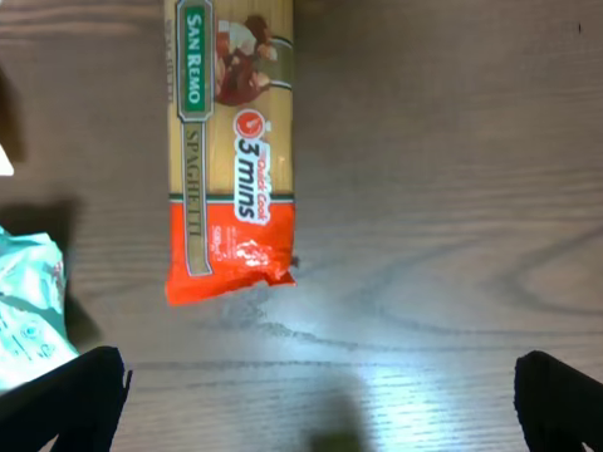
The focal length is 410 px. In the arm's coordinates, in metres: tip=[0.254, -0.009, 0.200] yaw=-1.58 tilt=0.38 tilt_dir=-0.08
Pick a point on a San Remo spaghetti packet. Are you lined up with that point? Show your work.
San Remo spaghetti packet: pixel (230, 35)
Going straight down, the gripper lands at: (310, 249)
Error right in the image ≈ -0.053 m
Error up in the image ≈ 0.141 m
Image right, in the arm's axes = (cos(yaw), sin(yaw)) = (cos(-1.58), sin(-1.58)) = (-0.009, -1.000)
Image up, in the arm's axes = (-sin(yaw), cos(yaw)) = (1.000, -0.009)
Move = error right × image right + error up × image up = -0.053 × (-0.009, -1.000) + 0.141 × (1.000, -0.009) = (0.141, 0.052) m
Goal = tip + move = (0.254, -0.009) + (0.141, 0.052) = (0.395, 0.043) m
Length of the move = √(0.141² + 0.052²) = 0.150 m
Lined up (within 0.02 m)? 0.150 ≥ 0.02, so no
